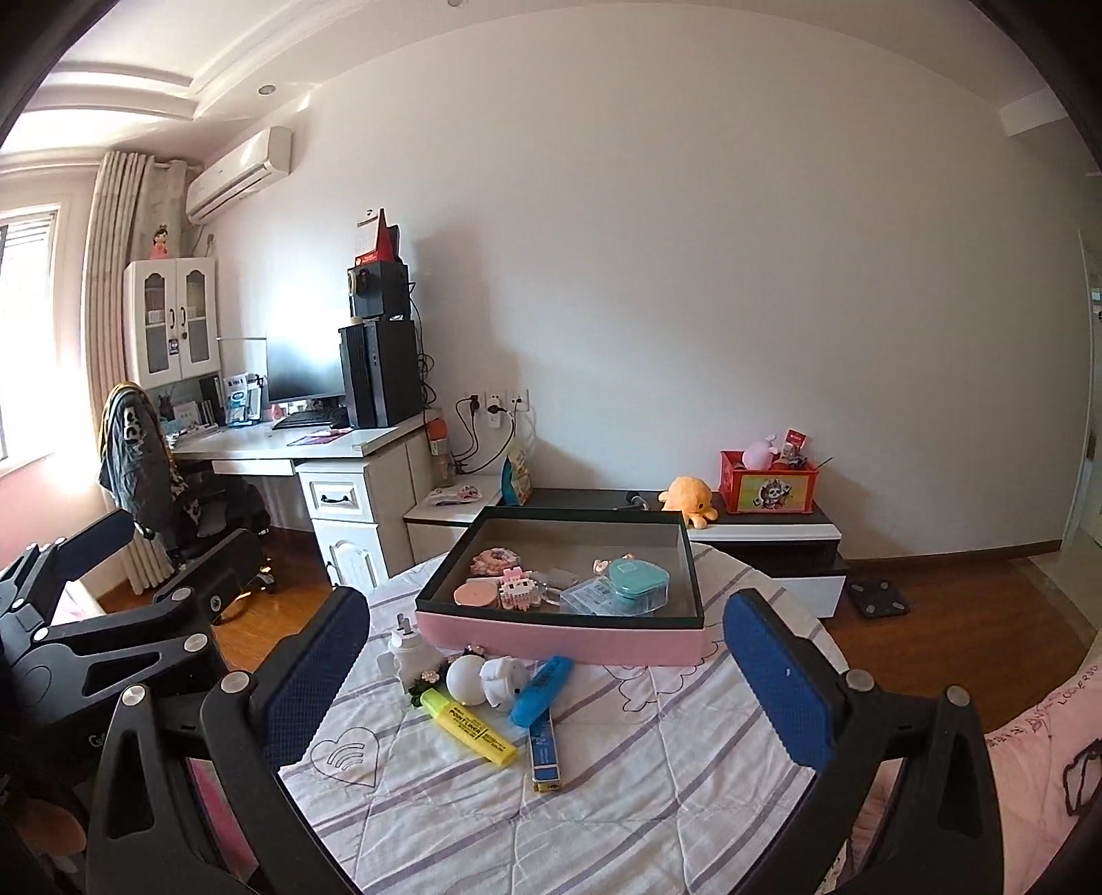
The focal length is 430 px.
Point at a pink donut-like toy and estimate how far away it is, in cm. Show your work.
Position in the image: (490, 562)
Opposite edges: (472, 562), (520, 562)
Span in pixels = 520 - 472 = 48 px
Physical span ≈ 6.0 cm
Depth = focal length * physical span / span in pixels = 430 * 6.0 / 48 = 53.8 cm
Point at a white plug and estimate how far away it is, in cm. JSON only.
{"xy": [406, 651], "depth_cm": 34.2}
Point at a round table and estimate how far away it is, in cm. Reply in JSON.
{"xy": [689, 758], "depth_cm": 25.7}
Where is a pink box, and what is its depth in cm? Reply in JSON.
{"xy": [561, 637], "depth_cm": 37.3}
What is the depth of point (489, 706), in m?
0.329
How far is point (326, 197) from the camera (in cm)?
148.9
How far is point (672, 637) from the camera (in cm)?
35.1
